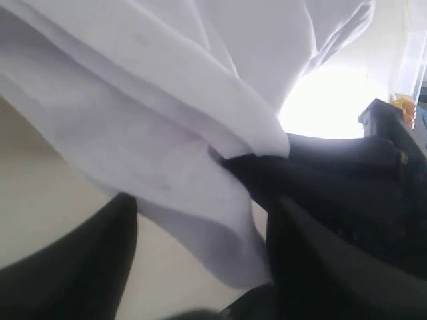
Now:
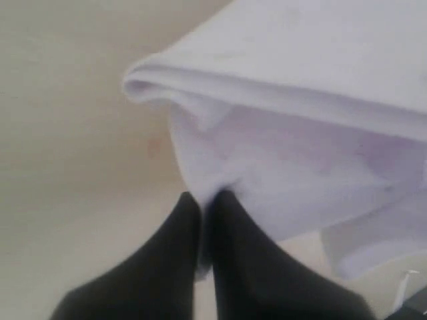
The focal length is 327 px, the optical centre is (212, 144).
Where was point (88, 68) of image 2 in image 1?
out of view
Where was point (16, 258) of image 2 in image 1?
out of view
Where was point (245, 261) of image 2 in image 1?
on the gripper
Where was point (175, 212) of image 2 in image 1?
on the gripper
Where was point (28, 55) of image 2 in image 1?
out of view
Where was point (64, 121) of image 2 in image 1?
out of view
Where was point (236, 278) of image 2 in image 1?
on the gripper
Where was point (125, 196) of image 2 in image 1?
out of view
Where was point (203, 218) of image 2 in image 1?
on the gripper
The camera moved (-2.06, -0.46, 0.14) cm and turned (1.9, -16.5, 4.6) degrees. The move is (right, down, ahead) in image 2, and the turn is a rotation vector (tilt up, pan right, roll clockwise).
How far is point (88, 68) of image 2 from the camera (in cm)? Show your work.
In image 1: out of view, so can't triangulate
Depth by eye ≈ 15.5 cm
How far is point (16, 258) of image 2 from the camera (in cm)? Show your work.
In image 1: out of view, so can't triangulate
Depth by eye ≈ 14.3 cm
